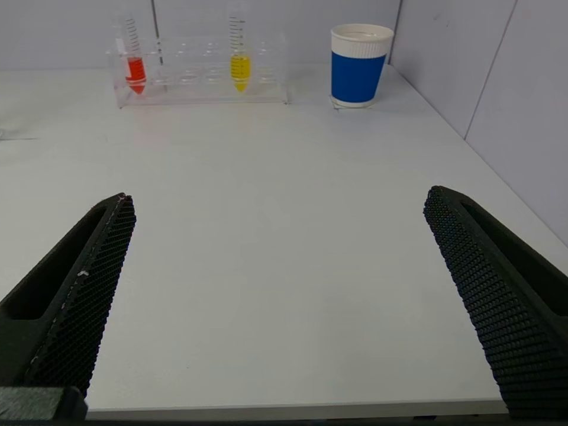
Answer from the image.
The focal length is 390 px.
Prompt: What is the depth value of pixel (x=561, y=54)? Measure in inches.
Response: 13.1 in

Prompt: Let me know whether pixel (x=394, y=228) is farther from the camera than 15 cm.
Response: yep

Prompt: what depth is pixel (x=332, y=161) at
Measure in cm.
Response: 41.9 cm

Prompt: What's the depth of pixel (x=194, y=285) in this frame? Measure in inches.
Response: 10.7 in

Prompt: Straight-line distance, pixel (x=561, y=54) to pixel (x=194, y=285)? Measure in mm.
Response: 345 mm

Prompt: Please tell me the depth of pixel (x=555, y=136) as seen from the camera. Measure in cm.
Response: 33.9 cm

